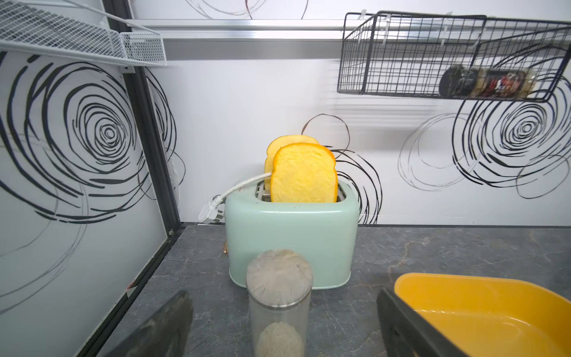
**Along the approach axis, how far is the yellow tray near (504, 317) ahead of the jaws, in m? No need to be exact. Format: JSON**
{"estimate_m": 0.13}

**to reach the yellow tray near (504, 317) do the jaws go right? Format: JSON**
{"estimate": true}

